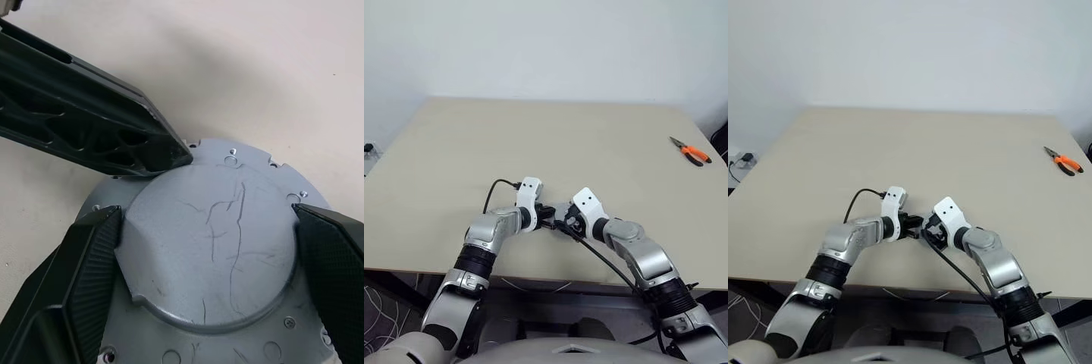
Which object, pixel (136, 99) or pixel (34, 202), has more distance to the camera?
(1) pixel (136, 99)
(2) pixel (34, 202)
2
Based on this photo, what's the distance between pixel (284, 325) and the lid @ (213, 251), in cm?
2.6 centimetres
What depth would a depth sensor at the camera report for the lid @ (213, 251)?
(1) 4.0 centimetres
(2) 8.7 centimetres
2
